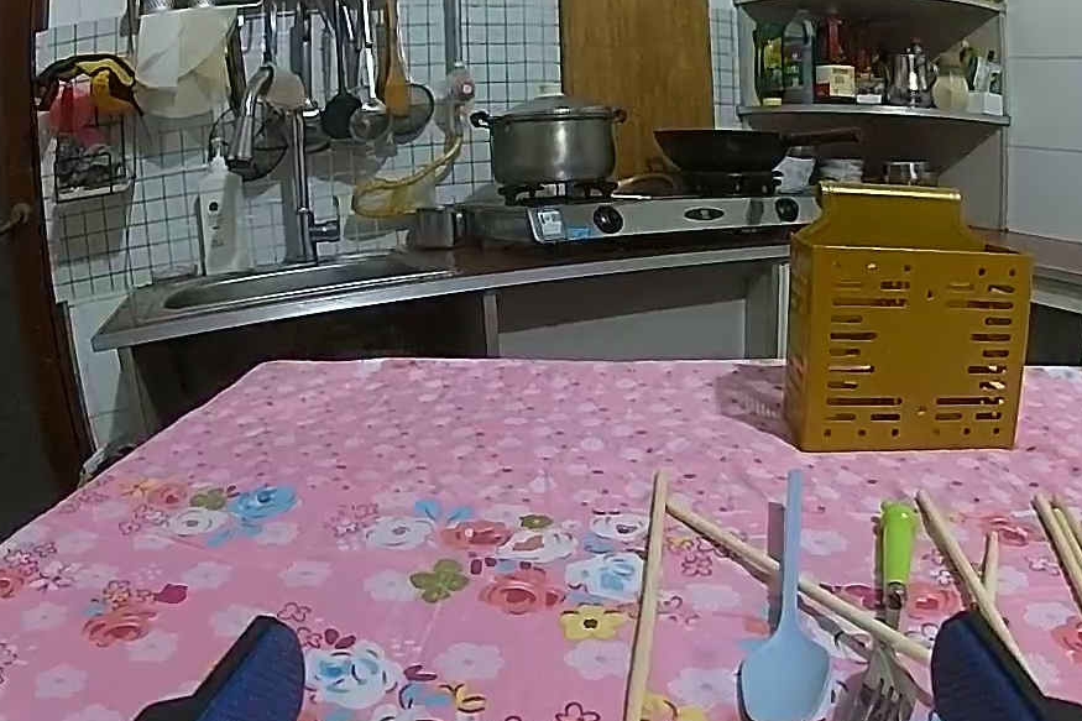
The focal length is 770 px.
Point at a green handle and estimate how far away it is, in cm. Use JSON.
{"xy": [898, 522], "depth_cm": 35.0}
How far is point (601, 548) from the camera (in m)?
0.358
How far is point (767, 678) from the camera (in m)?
0.256
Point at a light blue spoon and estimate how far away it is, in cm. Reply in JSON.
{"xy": [782, 679], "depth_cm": 25.5}
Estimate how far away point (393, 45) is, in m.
1.456
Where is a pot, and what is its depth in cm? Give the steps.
Position in the image: (548, 137)
Edge pixels: (491, 145), (614, 135)
Span in pixels = sqrt((614 - 491)^2 + (145 - 135)^2) = 123 px
Real span: about 23.6 cm
Distance from the camera = focal length * real span / span in pixels = 770 * 23.6 / 123 = 147.7 cm
